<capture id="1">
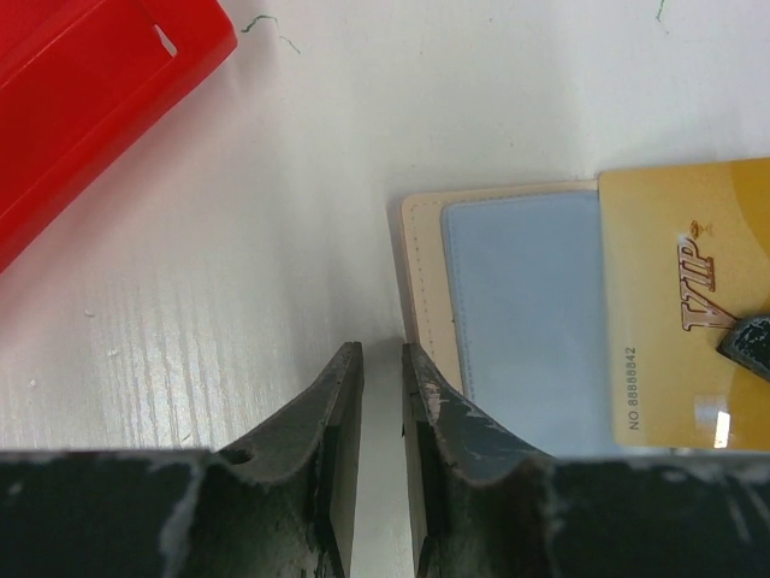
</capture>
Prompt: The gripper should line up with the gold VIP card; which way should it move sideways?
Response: right

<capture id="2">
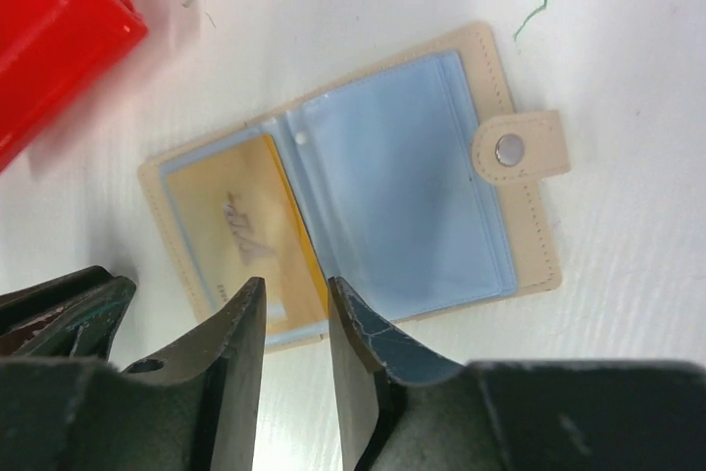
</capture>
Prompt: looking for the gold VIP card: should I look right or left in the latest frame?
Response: left

